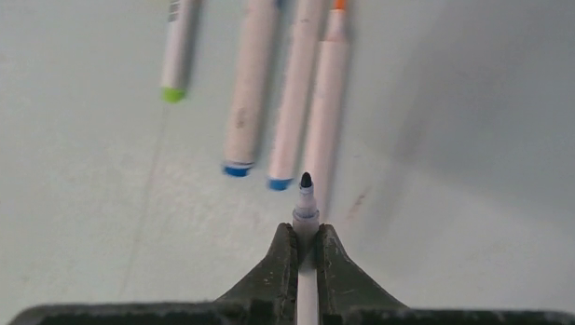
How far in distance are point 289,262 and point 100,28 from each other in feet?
0.609

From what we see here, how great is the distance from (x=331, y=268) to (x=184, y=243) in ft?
0.513

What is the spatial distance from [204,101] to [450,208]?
13.2 centimetres

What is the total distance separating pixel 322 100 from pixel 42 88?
176 millimetres

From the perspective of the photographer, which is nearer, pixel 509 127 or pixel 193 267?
pixel 509 127

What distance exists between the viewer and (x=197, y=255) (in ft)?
0.768

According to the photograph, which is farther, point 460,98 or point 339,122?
point 339,122

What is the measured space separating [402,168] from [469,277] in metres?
0.061

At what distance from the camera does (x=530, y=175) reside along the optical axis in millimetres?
164

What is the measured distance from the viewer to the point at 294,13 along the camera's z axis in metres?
0.184

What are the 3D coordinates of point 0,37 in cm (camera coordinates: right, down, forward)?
(-17.0, -7.4, 25.1)

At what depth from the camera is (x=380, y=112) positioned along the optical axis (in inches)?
7.11

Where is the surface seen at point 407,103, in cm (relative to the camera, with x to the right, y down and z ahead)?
(5.3, -2.6, 17.6)

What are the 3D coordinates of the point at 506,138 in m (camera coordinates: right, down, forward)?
(0.093, -0.010, 0.164)

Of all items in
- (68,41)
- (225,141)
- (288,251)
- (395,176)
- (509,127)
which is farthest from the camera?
(68,41)

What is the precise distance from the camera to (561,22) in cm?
15.0

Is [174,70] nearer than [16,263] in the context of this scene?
Yes

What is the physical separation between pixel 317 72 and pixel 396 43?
0.118ft

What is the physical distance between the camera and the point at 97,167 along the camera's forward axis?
0.246 metres

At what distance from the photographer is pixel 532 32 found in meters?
0.154

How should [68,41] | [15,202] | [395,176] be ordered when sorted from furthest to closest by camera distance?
[15,202], [68,41], [395,176]

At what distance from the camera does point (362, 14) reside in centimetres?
17.5

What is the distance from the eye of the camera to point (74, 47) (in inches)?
9.18
